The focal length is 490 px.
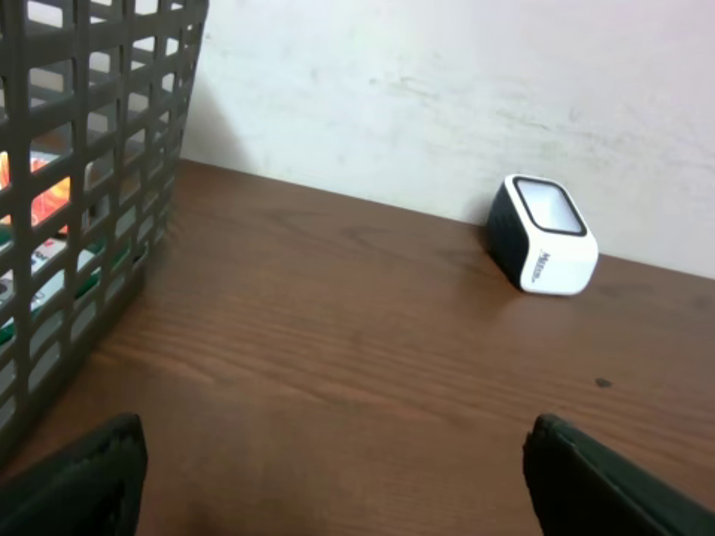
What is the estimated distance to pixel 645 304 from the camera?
0.569 metres

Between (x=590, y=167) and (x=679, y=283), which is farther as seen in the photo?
(x=679, y=283)

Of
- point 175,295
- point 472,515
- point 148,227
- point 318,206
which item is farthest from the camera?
point 318,206

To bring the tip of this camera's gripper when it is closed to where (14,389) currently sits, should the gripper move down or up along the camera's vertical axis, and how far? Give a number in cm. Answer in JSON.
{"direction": "down", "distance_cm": 2.0}

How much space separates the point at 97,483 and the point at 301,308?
32.4 centimetres

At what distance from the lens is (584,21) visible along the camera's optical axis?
515mm

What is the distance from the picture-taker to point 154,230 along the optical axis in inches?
13.21

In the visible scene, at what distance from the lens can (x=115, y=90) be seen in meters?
0.203

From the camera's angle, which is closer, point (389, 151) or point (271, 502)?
point (271, 502)

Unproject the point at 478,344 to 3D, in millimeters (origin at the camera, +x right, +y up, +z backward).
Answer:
(103, -66, -419)

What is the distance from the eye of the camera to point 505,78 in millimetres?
540

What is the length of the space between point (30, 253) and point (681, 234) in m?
0.729

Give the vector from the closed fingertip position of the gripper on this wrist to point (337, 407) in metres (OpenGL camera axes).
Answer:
(-0.008, -0.059, -0.226)

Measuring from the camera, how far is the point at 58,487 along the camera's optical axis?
0.065 meters

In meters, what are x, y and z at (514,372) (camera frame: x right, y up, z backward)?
(0.127, -0.086, -0.400)

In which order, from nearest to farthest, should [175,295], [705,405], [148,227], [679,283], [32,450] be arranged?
[32,450]
[148,227]
[175,295]
[705,405]
[679,283]

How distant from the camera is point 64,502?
0.066 m

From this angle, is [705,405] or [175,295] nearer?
[175,295]

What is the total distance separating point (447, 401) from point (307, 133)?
0.351 m

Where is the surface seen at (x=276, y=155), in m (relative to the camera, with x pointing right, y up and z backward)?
(-0.098, 0.134, -0.575)

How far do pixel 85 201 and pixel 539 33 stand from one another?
49.1cm

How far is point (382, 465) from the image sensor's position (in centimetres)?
29.2

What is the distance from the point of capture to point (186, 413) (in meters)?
0.287

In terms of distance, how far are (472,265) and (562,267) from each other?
0.293 feet

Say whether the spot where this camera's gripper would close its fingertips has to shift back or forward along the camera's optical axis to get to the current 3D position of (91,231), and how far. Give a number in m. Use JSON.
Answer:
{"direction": "forward", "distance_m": 0.134}

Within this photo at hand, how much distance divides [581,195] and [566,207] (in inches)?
3.76

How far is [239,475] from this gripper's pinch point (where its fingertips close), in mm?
194
